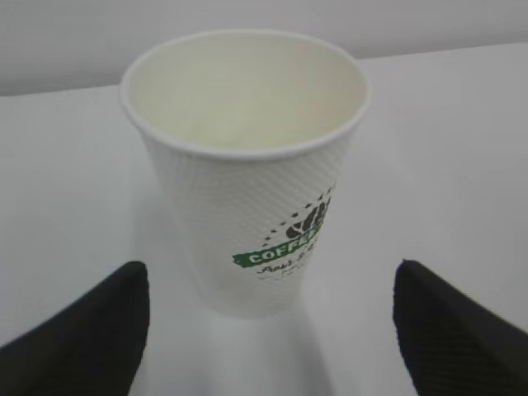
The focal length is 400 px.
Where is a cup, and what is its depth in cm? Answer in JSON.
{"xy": [248, 164], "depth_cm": 11.2}
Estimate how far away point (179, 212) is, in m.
0.15
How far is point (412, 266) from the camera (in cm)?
10.5
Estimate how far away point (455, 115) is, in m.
0.34
